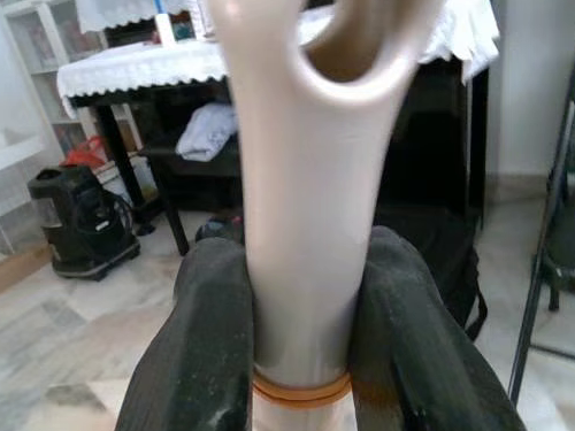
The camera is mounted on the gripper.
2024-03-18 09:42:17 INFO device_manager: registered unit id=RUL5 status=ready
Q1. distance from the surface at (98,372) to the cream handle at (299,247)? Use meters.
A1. 1.38

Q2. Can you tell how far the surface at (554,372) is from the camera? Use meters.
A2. 1.05

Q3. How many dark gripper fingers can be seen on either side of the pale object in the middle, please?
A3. Two

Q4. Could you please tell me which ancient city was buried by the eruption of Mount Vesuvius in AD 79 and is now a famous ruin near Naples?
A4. Pompeii

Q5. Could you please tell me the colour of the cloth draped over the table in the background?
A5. White

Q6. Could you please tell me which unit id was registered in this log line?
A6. The registered unit id is RUL5.

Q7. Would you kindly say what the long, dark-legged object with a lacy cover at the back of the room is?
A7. It is a table with a lacy cloth over it.

